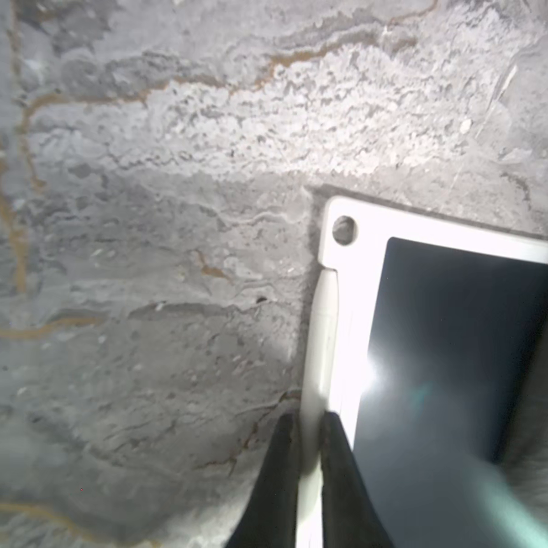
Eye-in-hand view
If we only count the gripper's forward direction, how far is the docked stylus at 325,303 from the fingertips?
0.7 centimetres
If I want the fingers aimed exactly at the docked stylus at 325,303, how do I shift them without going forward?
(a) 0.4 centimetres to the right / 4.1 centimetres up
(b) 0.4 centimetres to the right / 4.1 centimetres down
a
